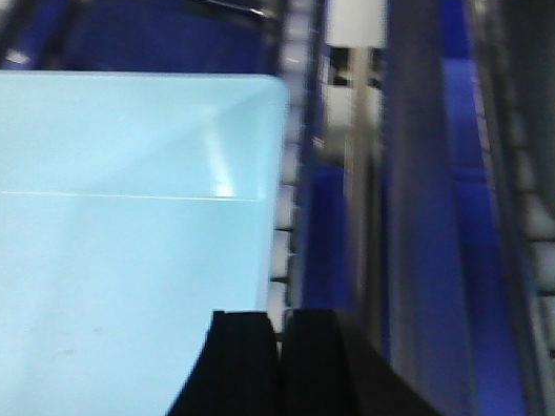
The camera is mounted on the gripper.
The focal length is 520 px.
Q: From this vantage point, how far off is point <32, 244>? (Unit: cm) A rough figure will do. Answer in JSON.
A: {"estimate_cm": 32}
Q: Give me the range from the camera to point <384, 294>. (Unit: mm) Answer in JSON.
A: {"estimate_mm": 297}
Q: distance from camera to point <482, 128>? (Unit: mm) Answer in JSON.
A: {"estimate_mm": 418}
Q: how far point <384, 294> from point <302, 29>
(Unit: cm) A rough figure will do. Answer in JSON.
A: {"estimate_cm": 24}
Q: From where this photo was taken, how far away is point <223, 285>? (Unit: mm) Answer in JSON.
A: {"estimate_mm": 303}
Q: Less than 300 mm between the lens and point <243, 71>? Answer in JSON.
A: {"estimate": false}
